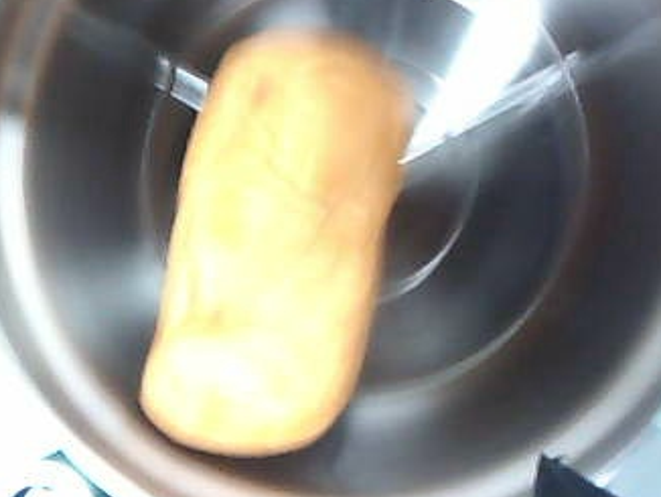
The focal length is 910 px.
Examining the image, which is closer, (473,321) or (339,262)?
(339,262)

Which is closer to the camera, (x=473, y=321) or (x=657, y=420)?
(x=657, y=420)

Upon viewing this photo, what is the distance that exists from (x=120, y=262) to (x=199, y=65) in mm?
51

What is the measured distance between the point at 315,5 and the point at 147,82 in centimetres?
4.3

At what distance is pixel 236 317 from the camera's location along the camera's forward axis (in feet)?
0.595

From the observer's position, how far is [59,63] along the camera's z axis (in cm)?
18.4

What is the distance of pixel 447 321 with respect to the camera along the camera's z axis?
0.701 feet

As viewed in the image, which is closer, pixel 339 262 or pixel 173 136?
pixel 339 262

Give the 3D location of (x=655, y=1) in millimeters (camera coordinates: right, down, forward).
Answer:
(56, -43, 166)

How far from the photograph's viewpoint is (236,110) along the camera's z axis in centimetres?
18.5

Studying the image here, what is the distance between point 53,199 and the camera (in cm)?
19.2

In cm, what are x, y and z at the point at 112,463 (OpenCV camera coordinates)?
(-4.5, 4.5, 18.6)

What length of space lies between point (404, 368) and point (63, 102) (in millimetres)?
96

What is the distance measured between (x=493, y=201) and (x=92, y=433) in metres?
0.106

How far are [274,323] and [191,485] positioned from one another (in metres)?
0.038

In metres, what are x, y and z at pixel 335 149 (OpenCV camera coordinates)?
(0.001, -0.020, 0.182)

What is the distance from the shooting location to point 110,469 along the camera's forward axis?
0.185m

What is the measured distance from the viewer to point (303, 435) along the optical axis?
0.611 ft

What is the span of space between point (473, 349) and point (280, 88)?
72mm

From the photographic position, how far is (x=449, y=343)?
0.691 feet

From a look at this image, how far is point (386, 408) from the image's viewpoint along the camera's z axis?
7.97 inches
